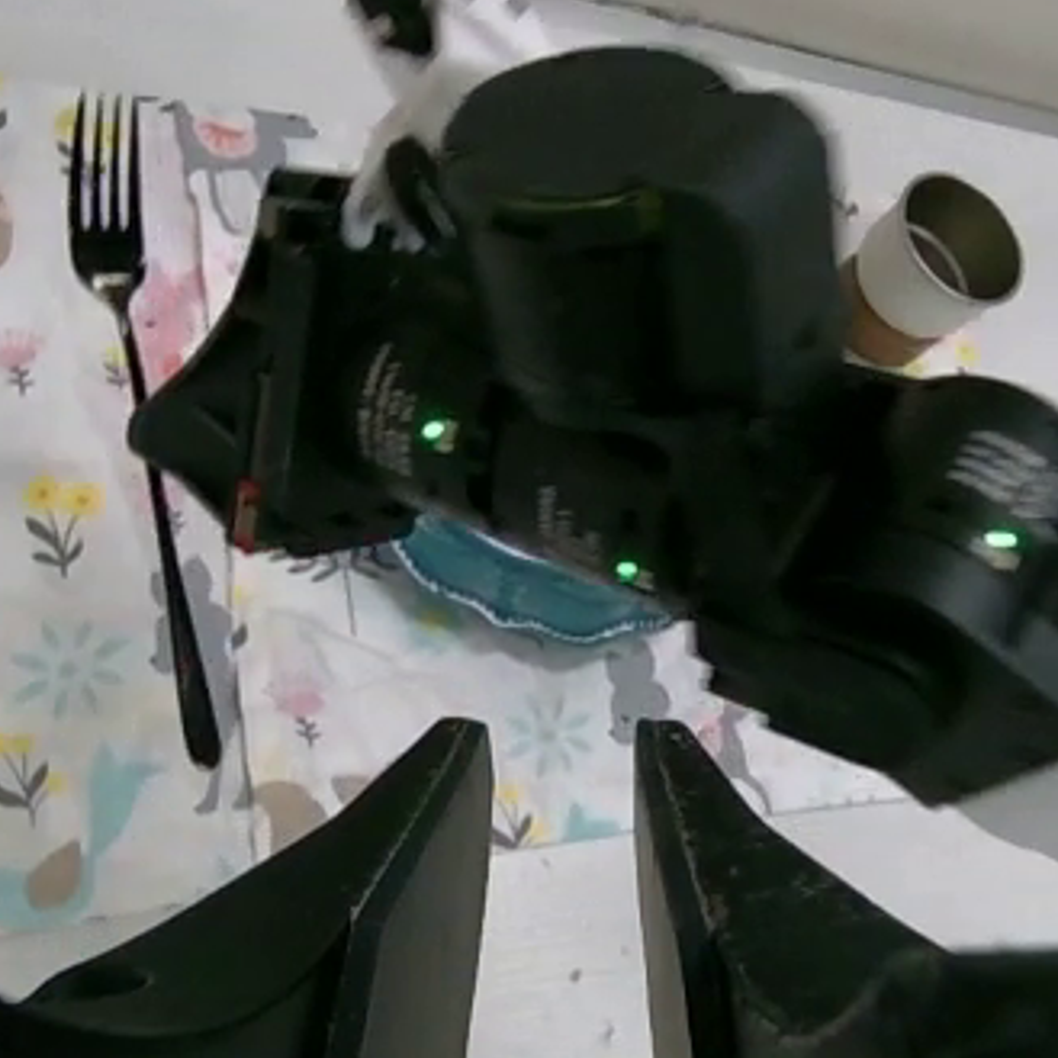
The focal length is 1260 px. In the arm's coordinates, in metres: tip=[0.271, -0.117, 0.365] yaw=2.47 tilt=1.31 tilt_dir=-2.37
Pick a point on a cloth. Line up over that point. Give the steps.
Cloth: pixel (40, 802)
Going straight down, the gripper lands at: (181, 995)
Offset right in the picture: about -0.057 m
Offset up in the picture: about 0.065 m
Picture right, in the arm's axes = (cos(yaw), sin(yaw)) = (cos(2.47), sin(2.47)) = (-0.783, 0.622)
Picture up, in the arm's axes = (-sin(yaw), cos(yaw)) = (-0.622, -0.783)
Move = offset right * picture right + offset up * picture up = -0.057 * (-0.783, 0.622) + 0.065 * (-0.622, -0.783) = (0.004, -0.086) m
New position = tip + move = (0.271, -0.117) + (0.004, -0.086) = (0.275, -0.203) m
Length of the move = sqrt(0.004^2 + (-0.086)^2) = 0.086 m
Lined up before moving (within 0.02 m)? 0.086 >= 0.02, so no
